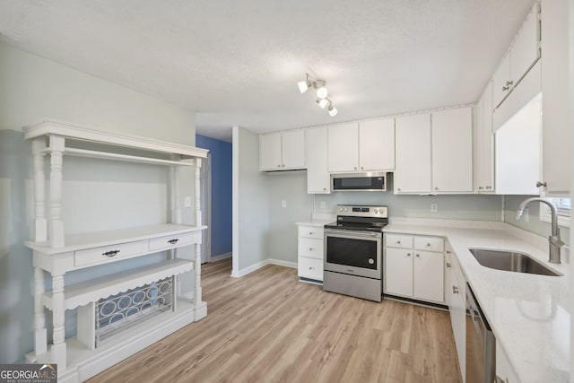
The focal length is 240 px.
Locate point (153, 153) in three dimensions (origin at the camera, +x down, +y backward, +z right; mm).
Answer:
(-416, -2662, -1471)

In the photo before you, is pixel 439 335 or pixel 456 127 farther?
pixel 456 127

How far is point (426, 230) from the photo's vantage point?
2846 mm

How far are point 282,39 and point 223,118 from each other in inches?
78.5

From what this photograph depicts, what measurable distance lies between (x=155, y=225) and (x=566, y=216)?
11.1 ft

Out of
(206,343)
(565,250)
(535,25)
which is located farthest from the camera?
(206,343)

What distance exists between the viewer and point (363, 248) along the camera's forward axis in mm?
3037

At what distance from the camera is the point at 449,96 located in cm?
258

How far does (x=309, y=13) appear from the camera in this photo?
1409 millimetres

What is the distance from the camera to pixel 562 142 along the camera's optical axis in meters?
0.94

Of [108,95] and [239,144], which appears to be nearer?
[108,95]

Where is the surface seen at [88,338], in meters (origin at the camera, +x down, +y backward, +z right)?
(1.15, -1.88, -1.55)

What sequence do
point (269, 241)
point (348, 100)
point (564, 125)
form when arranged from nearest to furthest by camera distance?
point (564, 125) → point (348, 100) → point (269, 241)

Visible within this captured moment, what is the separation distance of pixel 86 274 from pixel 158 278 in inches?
22.1

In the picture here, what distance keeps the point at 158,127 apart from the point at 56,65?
0.91m

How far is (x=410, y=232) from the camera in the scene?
2809mm

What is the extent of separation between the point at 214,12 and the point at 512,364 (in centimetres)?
200

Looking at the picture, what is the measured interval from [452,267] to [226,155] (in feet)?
13.7

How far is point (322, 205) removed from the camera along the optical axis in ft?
13.2

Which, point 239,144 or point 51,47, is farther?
point 239,144

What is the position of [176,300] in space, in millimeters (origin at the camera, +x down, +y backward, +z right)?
(1140, -2512, -1154)

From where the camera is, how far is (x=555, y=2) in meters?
1.03

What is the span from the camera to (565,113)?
0.92 metres
